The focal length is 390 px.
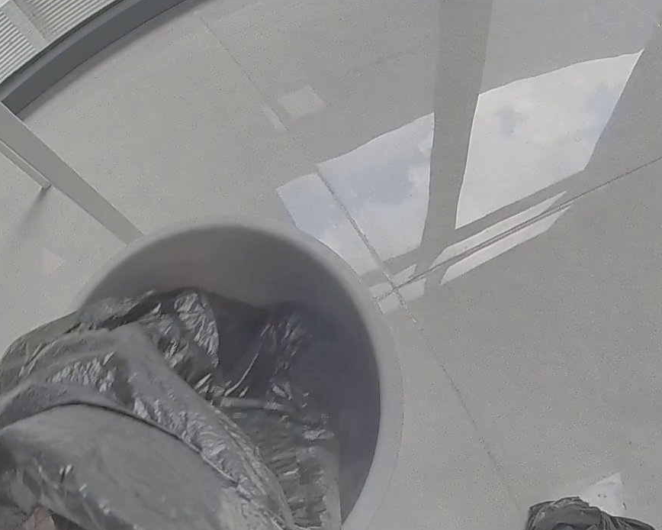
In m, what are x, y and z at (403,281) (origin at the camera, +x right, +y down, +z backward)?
(0.084, 0.017, -0.460)

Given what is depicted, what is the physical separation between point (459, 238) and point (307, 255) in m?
0.31

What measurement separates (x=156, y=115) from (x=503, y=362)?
2.254 feet

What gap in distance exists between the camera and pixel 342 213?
20.32 inches

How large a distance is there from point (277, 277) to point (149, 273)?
8.4 cm

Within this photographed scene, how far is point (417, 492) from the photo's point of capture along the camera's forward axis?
0.35m

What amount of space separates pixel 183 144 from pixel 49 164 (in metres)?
0.30

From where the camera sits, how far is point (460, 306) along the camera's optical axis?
43.4 cm

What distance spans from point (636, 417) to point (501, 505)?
0.599 ft

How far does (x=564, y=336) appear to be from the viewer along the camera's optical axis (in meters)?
0.40

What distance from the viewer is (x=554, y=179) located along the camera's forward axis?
1.628 ft

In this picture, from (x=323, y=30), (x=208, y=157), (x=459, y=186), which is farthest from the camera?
(x=323, y=30)

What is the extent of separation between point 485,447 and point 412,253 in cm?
23.4

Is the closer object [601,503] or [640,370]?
[601,503]

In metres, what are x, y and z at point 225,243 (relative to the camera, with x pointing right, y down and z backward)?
(-0.063, -0.014, -0.239)

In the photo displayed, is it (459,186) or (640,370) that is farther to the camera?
(459,186)

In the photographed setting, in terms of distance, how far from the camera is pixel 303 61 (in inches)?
26.75

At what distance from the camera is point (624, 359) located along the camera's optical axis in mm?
377

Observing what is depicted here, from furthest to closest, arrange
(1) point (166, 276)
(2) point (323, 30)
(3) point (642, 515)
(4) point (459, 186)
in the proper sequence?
(2) point (323, 30) > (4) point (459, 186) > (3) point (642, 515) > (1) point (166, 276)

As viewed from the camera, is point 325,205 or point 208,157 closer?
point 325,205

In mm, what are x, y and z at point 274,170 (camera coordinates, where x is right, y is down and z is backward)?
(-77, -134, -570)

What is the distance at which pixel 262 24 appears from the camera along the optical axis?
30.14 inches

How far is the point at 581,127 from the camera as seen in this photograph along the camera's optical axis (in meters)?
0.53
